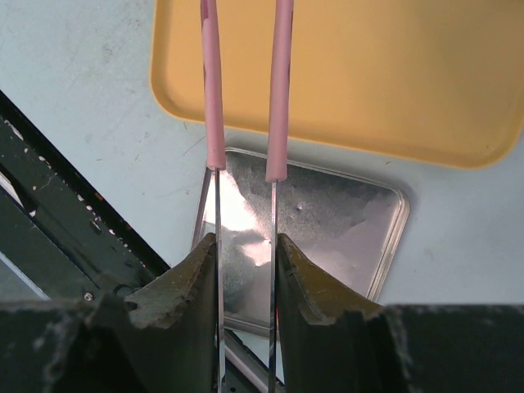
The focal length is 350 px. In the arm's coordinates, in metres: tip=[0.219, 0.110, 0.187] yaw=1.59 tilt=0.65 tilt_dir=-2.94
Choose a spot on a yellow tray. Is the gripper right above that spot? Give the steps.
Yellow tray: pixel (417, 73)
Where the gripper would land: (275, 168)
Offset right in the picture: about 0.116 m
Offset up in the picture: about 0.080 m
Picture right, in the arm's axes = (cos(yaw), sin(yaw)) = (cos(1.59), sin(1.59)) = (-0.019, 1.000)
Picture up, in the arm's axes = (-sin(yaw), cos(yaw)) = (-1.000, -0.019)
Move = offset right * picture right + offset up * picture up = 0.116 * (-0.019, 1.000) + 0.080 * (-1.000, -0.019) = (-0.082, 0.114) m
Target = tip + move = (0.219, 0.110) + (-0.082, 0.114) = (0.137, 0.224) m
Length of the move = sqrt((-0.082)^2 + 0.114^2) = 0.140 m
Lined up (within 0.02 m)? 0.140 >= 0.02, so no
